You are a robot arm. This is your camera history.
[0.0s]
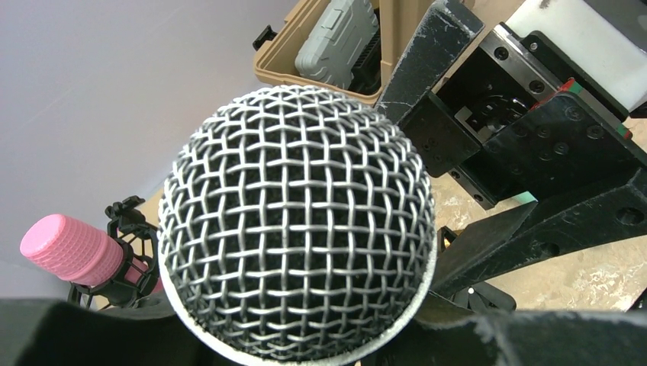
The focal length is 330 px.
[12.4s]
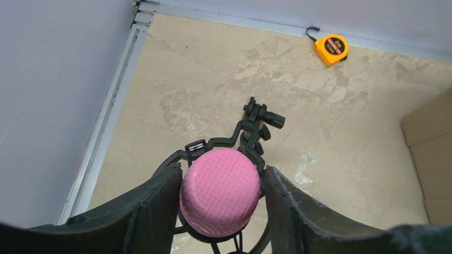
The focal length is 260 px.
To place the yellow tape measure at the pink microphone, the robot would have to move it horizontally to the left in the image.
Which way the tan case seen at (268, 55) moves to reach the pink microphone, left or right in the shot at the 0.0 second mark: left.
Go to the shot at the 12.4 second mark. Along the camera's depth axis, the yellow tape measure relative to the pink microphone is farther.
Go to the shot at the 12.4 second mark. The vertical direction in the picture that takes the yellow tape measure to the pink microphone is down.
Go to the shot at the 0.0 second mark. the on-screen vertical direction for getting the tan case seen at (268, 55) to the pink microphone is down
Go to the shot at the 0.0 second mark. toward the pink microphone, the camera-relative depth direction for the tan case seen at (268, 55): closer
